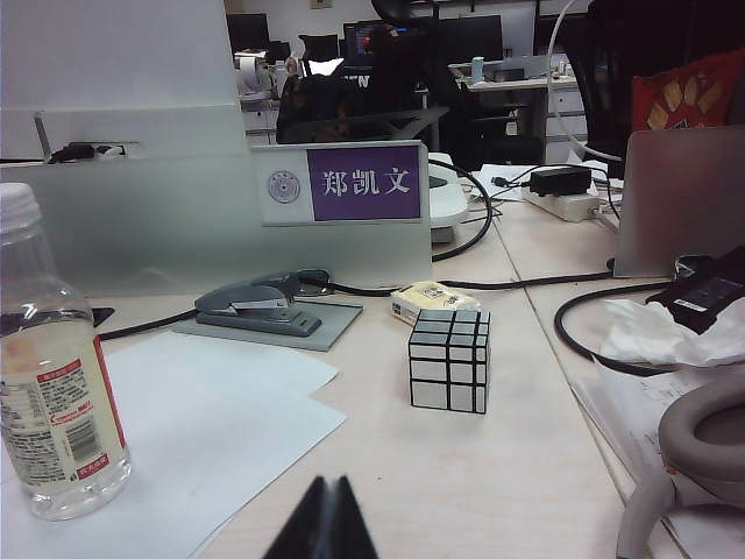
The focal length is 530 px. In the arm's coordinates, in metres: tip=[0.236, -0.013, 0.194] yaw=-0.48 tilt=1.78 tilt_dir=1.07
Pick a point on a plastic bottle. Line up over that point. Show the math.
Plastic bottle: at (52, 383)
Spot straight below the gripper: below the picture
Gap right in the picture ≈ -0.188 m
Gap up in the picture ≈ 0.185 m
Picture right, in the arm's axes = (cos(yaw), sin(yaw)) = (cos(-0.48), sin(-0.48)) = (0.887, -0.462)
Picture up, in the arm's axes = (-sin(yaw), cos(yaw)) = (0.462, 0.887)
Move = gap right × picture right + gap up × picture up = -0.188 × (0.887, -0.462) + 0.185 × (0.462, 0.887) = (-0.081, 0.251) m
New position = tip + move = (0.236, -0.013) + (-0.081, 0.251) = (0.155, 0.238) m
Length of the move = √((-0.081)² + 0.251²) = 0.264 m
Lined up before the move (within 0.02 m)? 0.264 ≥ 0.02, so no
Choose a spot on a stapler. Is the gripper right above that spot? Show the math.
Stapler: at (262, 306)
Spot straight below the gripper: below the picture
Gap right in the picture ≈ -0.127 m
Gap up in the picture ≈ 0.410 m
Picture right, in the arm's axes = (cos(yaw), sin(yaw)) = (cos(-0.48), sin(-0.48)) = (0.887, -0.462)
Picture up, in the arm's axes = (-sin(yaw), cos(yaw)) = (0.462, 0.887)
Move = gap right × picture right + gap up × picture up = -0.127 × (0.887, -0.462) + 0.410 × (0.462, 0.887) = (0.077, 0.422) m
New position = tip + move = (0.236, -0.013) + (0.077, 0.422) = (0.313, 0.409) m
Length of the move = √(0.077² + 0.422²) = 0.429 m
Lined up (within 0.02 m)? 0.429 ≥ 0.02, so no
